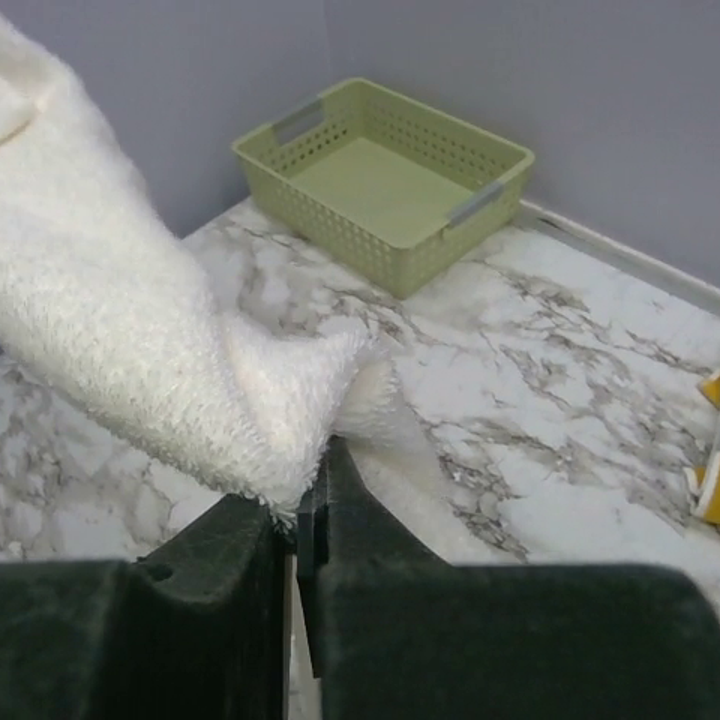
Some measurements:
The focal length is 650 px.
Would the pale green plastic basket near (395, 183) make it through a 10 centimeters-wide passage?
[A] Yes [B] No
B

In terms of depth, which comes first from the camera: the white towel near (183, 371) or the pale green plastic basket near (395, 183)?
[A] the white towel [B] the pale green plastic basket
A

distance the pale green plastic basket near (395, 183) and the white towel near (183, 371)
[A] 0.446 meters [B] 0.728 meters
B

